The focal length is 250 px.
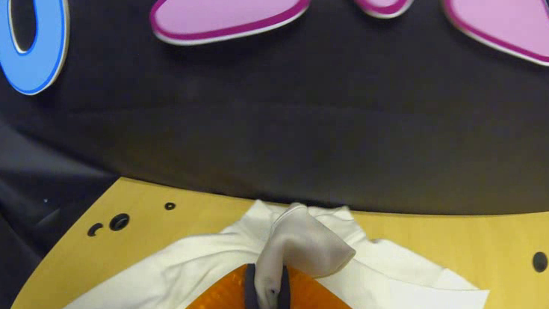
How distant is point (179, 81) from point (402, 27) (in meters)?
0.20

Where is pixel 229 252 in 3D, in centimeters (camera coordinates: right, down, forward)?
(-6.6, 16.7, 32.8)

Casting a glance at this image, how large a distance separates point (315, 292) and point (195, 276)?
25.8cm

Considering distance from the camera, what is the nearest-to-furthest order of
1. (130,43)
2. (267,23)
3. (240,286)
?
(240,286) → (267,23) → (130,43)

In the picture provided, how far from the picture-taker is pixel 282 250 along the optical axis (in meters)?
0.14

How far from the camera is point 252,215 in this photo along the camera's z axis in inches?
15.36

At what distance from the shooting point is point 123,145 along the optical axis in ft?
1.06

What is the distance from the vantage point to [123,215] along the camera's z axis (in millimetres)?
410

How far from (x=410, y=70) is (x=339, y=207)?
0.28m

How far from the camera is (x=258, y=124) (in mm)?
243

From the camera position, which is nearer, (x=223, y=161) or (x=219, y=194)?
(x=223, y=161)

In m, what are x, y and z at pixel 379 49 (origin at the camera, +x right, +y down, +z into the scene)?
(0.080, -0.089, 0.152)

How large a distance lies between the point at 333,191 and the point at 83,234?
51.1 cm

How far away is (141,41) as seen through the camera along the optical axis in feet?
0.56

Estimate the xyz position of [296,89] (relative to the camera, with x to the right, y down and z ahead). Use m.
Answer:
(0.019, -0.063, 0.199)

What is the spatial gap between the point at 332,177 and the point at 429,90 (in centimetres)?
17.5

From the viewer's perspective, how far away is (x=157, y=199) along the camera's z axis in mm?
443

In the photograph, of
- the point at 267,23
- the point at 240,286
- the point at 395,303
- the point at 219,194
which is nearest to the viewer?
the point at 240,286

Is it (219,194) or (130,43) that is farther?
(219,194)

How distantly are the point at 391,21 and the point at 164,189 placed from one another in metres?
0.50

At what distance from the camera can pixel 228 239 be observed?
34.4 centimetres

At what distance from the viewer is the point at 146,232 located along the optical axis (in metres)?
0.37

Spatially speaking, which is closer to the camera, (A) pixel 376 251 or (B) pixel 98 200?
(A) pixel 376 251
